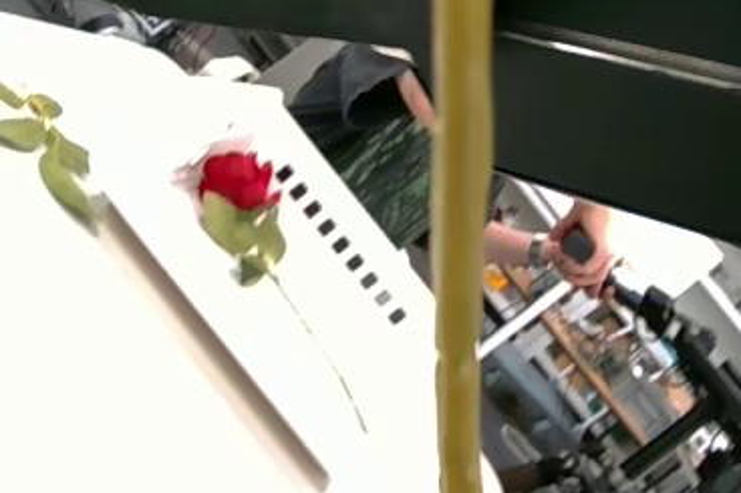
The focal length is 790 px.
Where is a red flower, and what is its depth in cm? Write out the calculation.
Position in the image: (246, 184)
Endpoints: (200, 182), (268, 182)
Apparent size = 268 - 200 = 68 px
Actual size ≈ 6.6 cm
Distance from the camera = focal length * actual size / apparent size = 790 * 6.6 / 68 = 76.7 cm
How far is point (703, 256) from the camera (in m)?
3.15
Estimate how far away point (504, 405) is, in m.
4.44
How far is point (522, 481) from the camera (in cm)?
122.6
